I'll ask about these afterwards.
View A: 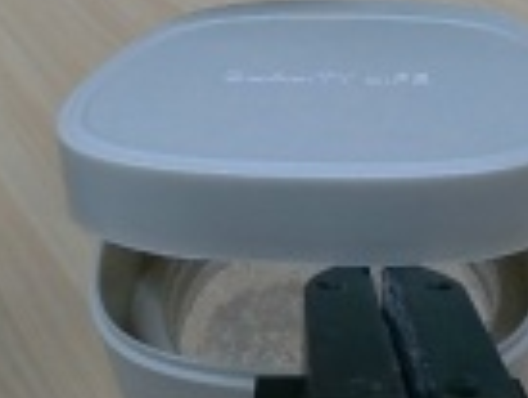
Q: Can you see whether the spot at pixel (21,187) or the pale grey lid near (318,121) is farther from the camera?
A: The spot at pixel (21,187)
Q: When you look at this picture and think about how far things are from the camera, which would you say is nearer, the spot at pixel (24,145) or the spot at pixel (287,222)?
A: The spot at pixel (287,222)
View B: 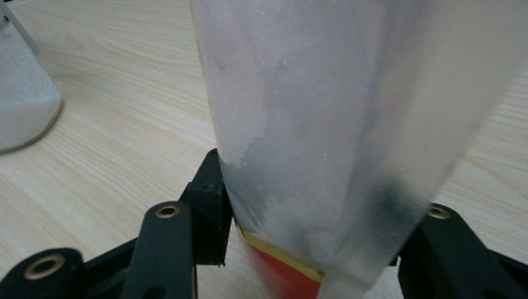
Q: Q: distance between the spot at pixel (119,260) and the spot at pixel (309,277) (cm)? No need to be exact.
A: About 5 centimetres
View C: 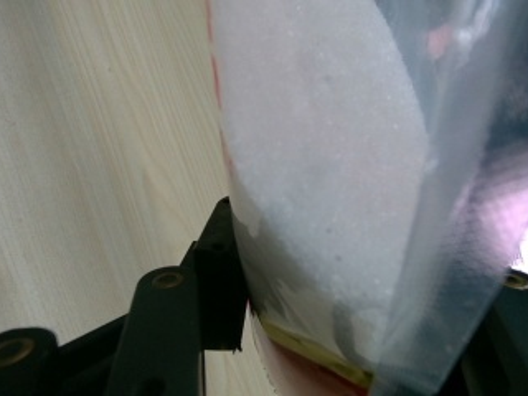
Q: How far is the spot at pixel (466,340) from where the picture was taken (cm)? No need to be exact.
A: About 6 centimetres
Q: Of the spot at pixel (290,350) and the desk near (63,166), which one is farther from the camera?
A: The desk near (63,166)
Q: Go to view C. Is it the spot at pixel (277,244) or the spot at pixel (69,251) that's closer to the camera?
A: The spot at pixel (277,244)
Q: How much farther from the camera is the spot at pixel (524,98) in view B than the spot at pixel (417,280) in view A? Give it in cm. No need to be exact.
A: 9 centimetres
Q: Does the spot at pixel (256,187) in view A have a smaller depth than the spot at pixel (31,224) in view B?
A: Yes
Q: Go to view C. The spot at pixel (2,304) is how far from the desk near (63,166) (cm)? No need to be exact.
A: About 8 centimetres
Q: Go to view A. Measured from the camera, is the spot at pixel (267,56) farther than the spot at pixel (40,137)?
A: No
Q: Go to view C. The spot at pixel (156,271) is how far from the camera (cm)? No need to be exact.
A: About 7 centimetres
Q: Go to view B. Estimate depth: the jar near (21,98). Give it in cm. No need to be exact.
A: About 18 centimetres
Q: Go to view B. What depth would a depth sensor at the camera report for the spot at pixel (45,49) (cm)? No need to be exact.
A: About 30 centimetres
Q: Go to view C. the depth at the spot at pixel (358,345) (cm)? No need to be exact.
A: About 7 centimetres
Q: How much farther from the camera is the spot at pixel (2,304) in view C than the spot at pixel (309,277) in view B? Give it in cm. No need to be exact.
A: 11 centimetres
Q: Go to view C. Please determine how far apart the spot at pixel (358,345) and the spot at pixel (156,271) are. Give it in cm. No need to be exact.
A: About 4 centimetres
